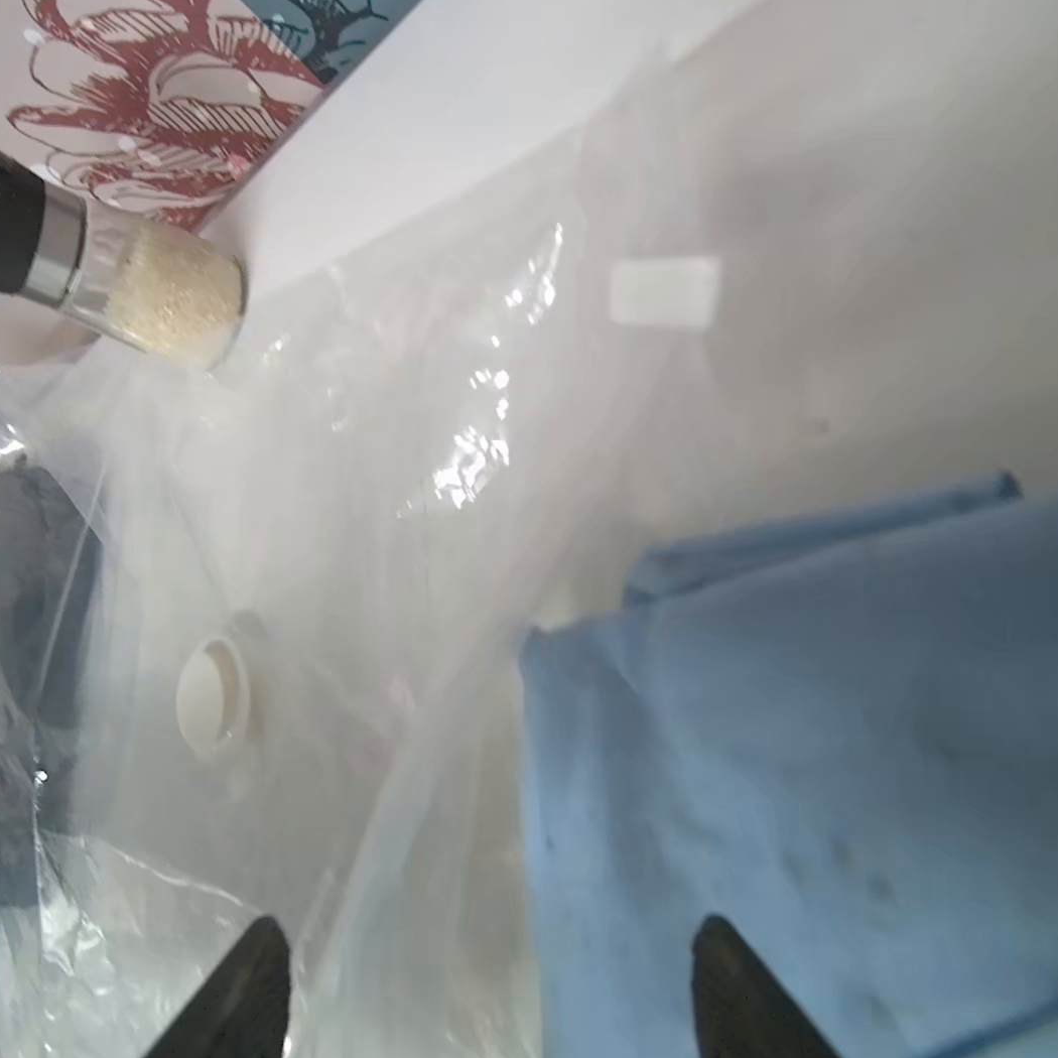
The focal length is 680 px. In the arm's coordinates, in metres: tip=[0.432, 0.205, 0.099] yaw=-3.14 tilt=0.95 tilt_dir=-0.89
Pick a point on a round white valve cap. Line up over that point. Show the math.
Round white valve cap: at (214, 692)
Going straight down, the gripper lands at: (659, 888)
Error right in the picture ≈ -0.244 m
Error up in the picture ≈ 0.043 m
Picture right, in the arm's axes = (cos(yaw), sin(yaw)) = (cos(-3.14), sin(-3.14)) = (-1.000, -0.002)
Picture up, in the arm's axes = (-sin(yaw), cos(yaw)) = (0.002, -1.000)
Move = error right * picture right + error up * picture up = -0.244 * (-1.000, -0.002) + 0.043 * (0.002, -1.000) = (0.244, -0.043) m
New position = tip + move = (0.432, 0.205) + (0.244, -0.043) = (0.676, 0.162) m
Distance to move = sqrt(0.244^2 + (-0.043)^2) = 0.248 m
Already lined up (within 0.02 m)? 0.248 >= 0.02, so no
